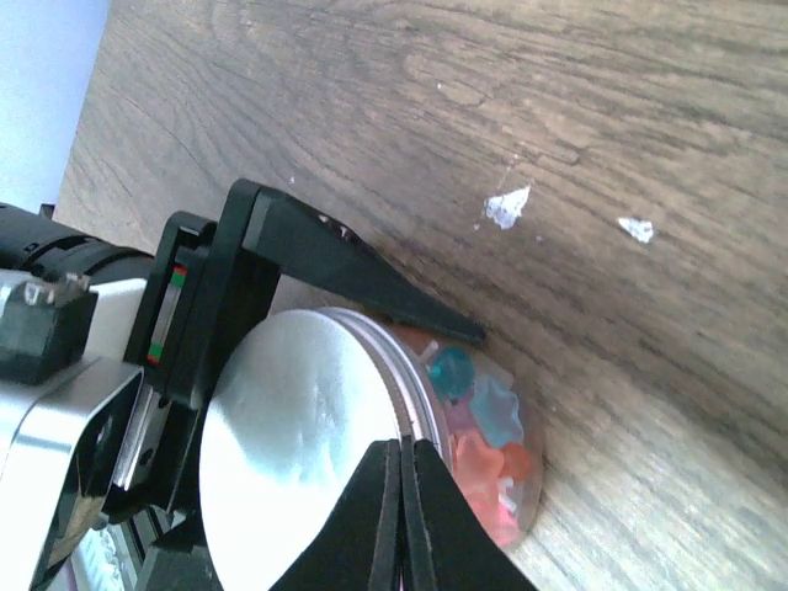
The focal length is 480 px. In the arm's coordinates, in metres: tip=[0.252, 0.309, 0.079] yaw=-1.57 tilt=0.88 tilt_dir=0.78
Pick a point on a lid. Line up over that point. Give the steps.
Lid: at (318, 384)
Where the gripper would land: (530, 436)
Error right in the picture ≈ -0.030 m
Error up in the picture ≈ 0.016 m
Picture right, in the arm's axes = (cos(yaw), sin(yaw)) = (cos(-1.57), sin(-1.57)) = (0.001, -1.000)
Picture up, in the arm's axes = (-sin(yaw), cos(yaw)) = (1.000, 0.001)
Move = error right × picture right + error up × picture up = -0.030 × (0.001, -1.000) + 0.016 × (1.000, 0.001) = (0.016, 0.030) m
Target = tip + move = (0.252, 0.309) + (0.016, 0.030) = (0.268, 0.339) m
Length of the move = √(0.016² + 0.030²) = 0.034 m
Already lined up (within 0.02 m)? 0.034 ≥ 0.02, so no
